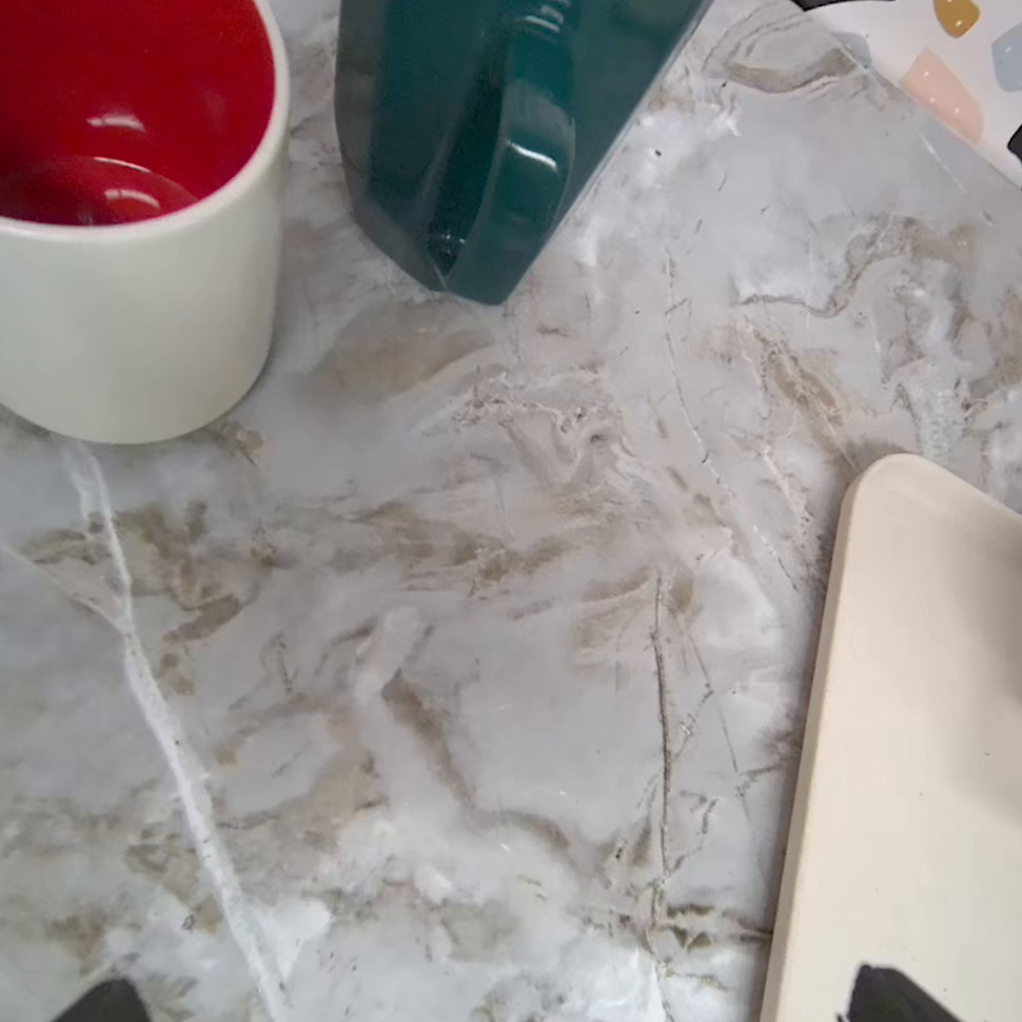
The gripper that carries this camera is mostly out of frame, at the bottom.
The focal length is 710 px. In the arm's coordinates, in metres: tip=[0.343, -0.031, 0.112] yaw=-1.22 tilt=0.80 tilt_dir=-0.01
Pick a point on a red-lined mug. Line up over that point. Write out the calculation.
Red-lined mug: at (73, 280)
Going straight down, the gripper lands at: (373, 917)
Error right in the picture ≈ -0.071 m
Error up in the picture ≈ 0.111 m
Picture right, in the arm's axes = (cos(yaw), sin(yaw)) = (cos(-1.22), sin(-1.22)) = (0.344, -0.939)
Picture up, in the arm's axes = (-sin(yaw), cos(yaw)) = (0.939, 0.344)
Move = error right * picture right + error up * picture up = -0.071 * (0.344, -0.939) + 0.111 * (0.939, 0.344) = (0.080, 0.105) m
New position = tip + move = (0.343, -0.031) + (0.080, 0.105) = (0.423, 0.074) m
Length of the move = sqrt(0.080^2 + 0.105^2) = 0.132 m
Lined up before moving (within 0.02 m)? 0.132 >= 0.02, so no
